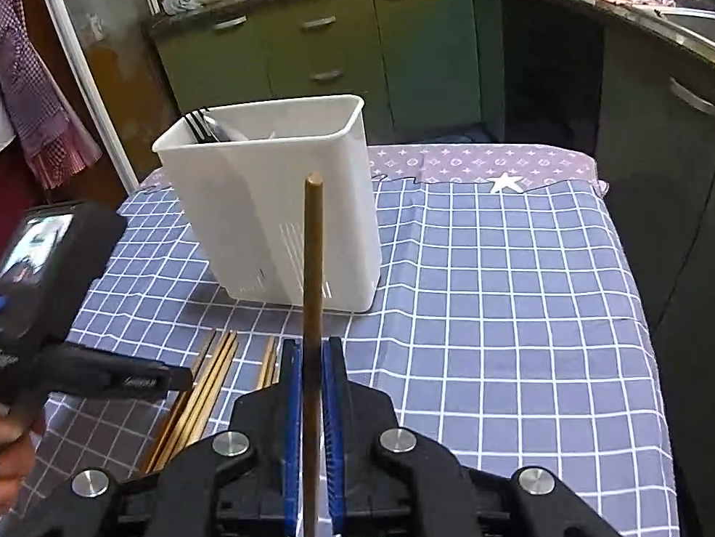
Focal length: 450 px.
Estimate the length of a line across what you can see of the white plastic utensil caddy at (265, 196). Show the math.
Physical span ≈ 16.1 cm
Edge pixels: (255, 103), (278, 303)
Apparent span = √((278 - 255)² + (303 - 103)²) = 201 px
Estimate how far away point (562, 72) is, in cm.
97.8
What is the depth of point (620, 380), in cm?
24.3
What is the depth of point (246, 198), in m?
0.299
